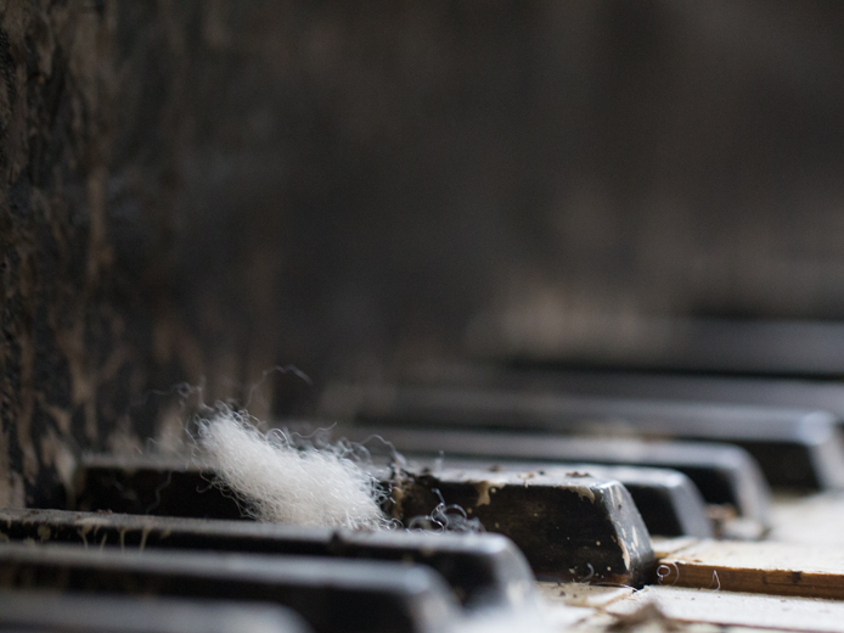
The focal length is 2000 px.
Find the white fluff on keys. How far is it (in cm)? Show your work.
Position in the image: (290, 476)
Opposite edges: (200, 433), (386, 519)
Span in pixels = sqrt((386 - 200)^2 + (519 - 433)^2) = 205 px
Actual span: about 2.5 cm
Depth = focal length * actual span / span in pixels = 2000 * 2.5 / 205 = 24.4 cm
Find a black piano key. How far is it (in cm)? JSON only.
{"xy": [740, 425], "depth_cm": 32.6}
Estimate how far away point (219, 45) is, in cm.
30.5
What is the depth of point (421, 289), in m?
0.382
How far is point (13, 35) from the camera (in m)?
0.255
